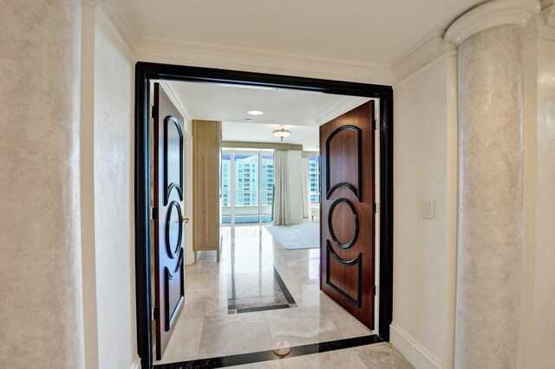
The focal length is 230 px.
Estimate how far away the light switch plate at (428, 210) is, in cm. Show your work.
Endpoints: (427, 200), (427, 219)
Real span ~ 13.1 cm
Span in pixels = 219 - 200 = 19 px
Distance = focal length * real span / span in pixels = 230 * 13.1 / 19 = 158.6 cm
